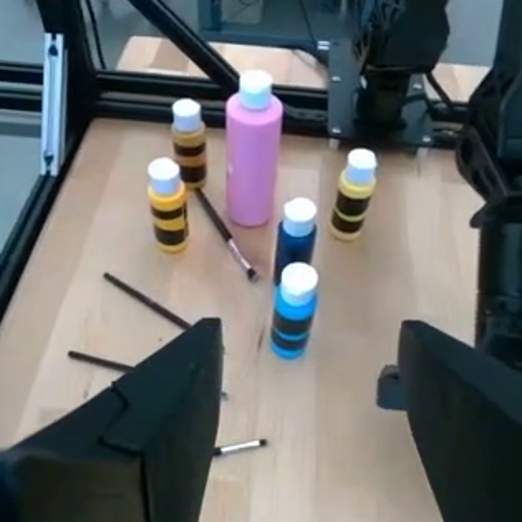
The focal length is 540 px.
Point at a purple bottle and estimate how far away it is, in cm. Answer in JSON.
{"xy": [256, 108], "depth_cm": 46.1}
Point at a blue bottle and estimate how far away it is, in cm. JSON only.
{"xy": [295, 290], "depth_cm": 40.3}
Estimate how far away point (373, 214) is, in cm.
58.4
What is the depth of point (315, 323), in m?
0.495
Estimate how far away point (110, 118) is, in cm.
66.5
